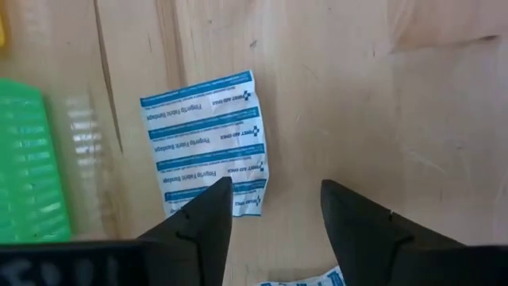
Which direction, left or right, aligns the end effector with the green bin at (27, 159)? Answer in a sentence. Relative to the end effector, the green bin at (27, 159) falls on the left.
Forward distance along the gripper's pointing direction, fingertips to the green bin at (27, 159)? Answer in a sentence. The forward offset of the green bin at (27, 159) from the gripper's fingertips along the gripper's pointing direction is 0.016 m.
